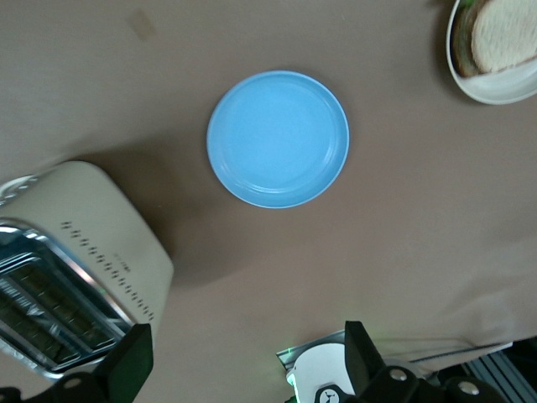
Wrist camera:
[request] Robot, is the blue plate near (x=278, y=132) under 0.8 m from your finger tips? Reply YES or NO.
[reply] YES
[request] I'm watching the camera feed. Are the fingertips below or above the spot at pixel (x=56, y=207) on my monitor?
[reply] below
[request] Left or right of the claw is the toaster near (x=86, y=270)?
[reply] left
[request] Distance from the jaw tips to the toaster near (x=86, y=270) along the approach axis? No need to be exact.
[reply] around 19 cm
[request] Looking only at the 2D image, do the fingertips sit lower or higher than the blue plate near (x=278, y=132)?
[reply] lower
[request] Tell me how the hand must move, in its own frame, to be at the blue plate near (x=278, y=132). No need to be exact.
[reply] right: 2 cm, up: 14 cm and forward: 31 cm
